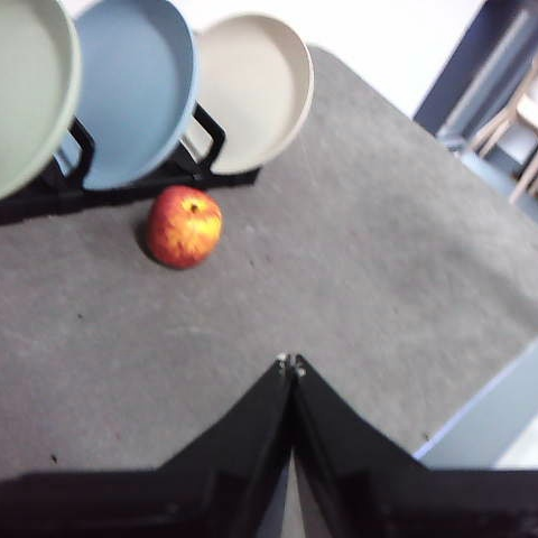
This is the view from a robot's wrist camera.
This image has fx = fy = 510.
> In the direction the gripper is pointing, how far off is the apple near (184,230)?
Approximately 0.331 m
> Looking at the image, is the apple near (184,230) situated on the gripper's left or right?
Left
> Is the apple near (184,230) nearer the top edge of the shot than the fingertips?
Yes
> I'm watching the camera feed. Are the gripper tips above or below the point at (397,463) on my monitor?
Above
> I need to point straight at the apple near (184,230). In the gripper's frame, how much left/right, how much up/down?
Left 0.097 m, then down 0.056 m
